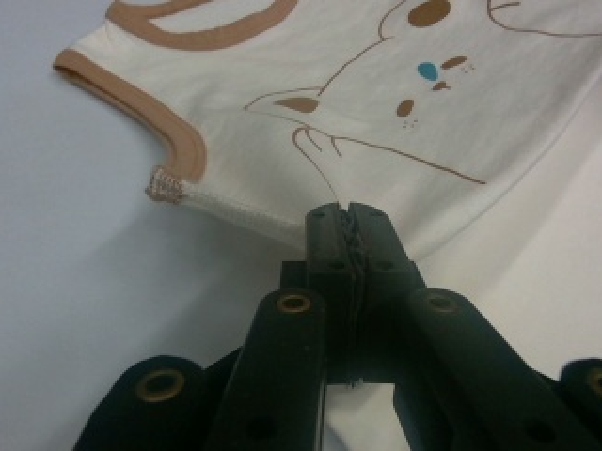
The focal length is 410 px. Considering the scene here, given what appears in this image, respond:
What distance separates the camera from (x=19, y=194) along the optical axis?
0.581 ft

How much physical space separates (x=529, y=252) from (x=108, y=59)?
0.23 metres

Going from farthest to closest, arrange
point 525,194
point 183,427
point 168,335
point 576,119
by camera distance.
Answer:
point 576,119
point 525,194
point 168,335
point 183,427

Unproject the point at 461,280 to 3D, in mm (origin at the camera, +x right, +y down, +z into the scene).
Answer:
(68, 24, 173)

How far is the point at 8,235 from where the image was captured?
0.551 ft

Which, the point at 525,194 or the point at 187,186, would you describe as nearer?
the point at 187,186

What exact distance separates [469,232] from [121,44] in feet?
0.68

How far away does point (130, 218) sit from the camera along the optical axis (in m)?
0.17

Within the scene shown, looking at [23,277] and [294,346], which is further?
[23,277]

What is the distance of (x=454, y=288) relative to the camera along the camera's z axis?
0.561 feet

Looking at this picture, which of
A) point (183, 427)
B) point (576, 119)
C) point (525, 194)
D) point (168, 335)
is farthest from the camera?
point (576, 119)

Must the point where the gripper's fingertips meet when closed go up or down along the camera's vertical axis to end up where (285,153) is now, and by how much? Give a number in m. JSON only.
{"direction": "up", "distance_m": 0.038}

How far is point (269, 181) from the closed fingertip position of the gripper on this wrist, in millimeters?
64

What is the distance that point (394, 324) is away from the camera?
77 mm

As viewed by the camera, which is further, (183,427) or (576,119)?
(576,119)

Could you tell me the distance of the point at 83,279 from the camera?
6.35 inches

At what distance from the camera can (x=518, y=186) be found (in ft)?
0.65

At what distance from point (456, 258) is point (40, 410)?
0.553 ft

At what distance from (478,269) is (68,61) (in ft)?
0.75

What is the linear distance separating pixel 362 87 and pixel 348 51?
0.03 meters

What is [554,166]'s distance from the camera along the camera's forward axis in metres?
0.21

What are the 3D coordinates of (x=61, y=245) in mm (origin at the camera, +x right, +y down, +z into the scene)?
(-98, 8, 168)

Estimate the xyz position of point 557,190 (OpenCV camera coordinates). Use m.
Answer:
(0.127, -0.017, 0.200)

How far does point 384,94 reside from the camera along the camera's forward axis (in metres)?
0.21

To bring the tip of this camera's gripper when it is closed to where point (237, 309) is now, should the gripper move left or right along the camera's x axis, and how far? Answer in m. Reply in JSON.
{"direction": "left", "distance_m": 0.035}

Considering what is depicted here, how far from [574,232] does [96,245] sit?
0.701ft

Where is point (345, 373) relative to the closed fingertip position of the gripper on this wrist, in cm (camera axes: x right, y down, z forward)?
(-0.2, 2.2, -3.2)
